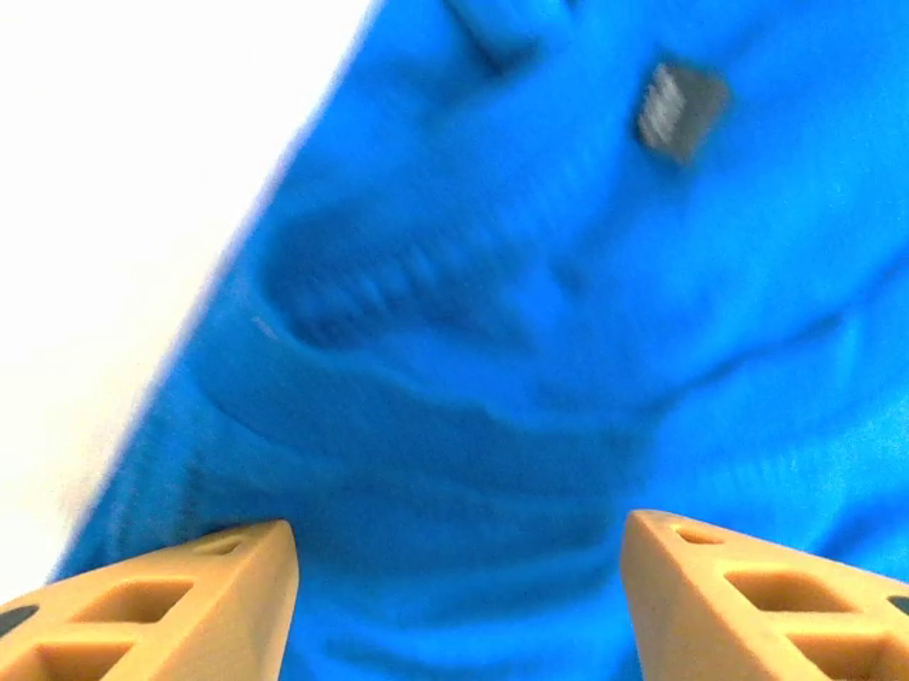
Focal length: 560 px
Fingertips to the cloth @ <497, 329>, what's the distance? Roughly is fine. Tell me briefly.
The straight-line distance between the gripper tips and the cloth @ <497, 329> is 4cm.

